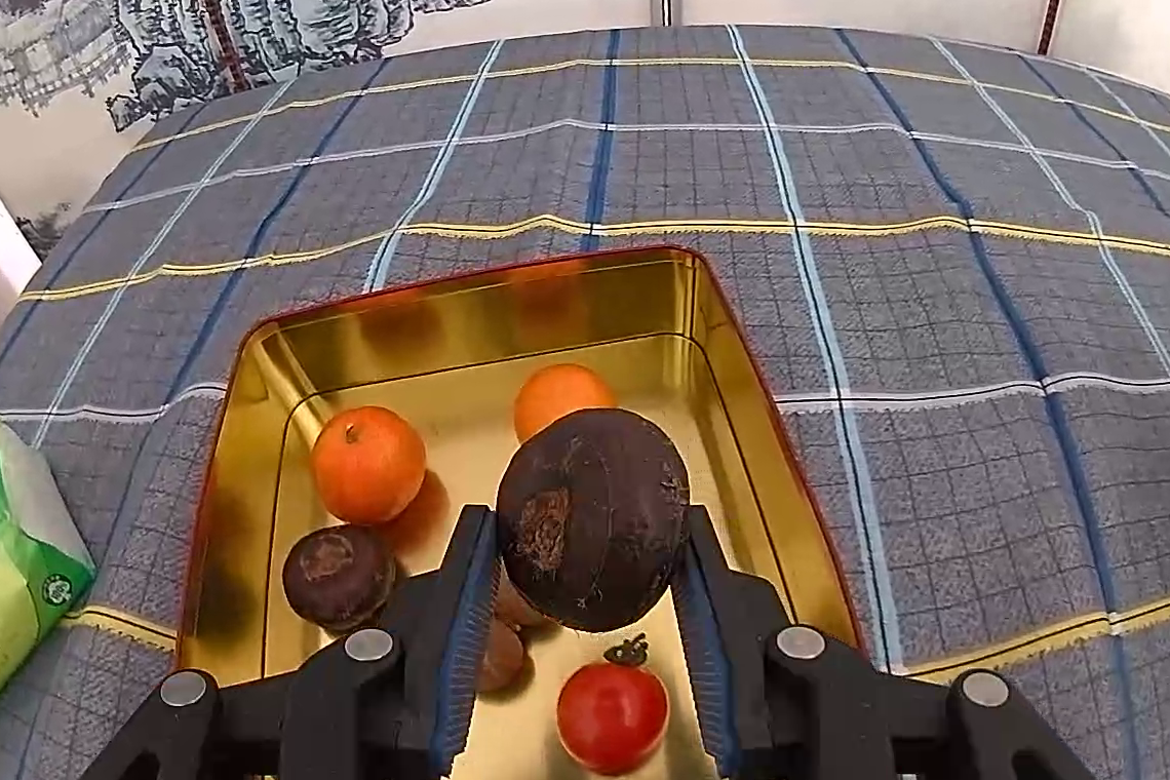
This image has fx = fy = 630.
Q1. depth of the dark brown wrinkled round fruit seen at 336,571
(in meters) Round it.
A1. 0.18 meters

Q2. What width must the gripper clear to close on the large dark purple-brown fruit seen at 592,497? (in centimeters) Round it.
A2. 3 centimeters

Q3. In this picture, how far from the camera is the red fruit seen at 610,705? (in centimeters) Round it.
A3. 14 centimeters

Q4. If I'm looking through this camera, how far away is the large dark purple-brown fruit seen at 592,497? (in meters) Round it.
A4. 0.10 meters

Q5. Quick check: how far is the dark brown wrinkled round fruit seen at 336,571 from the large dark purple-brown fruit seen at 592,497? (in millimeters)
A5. 119 millimeters

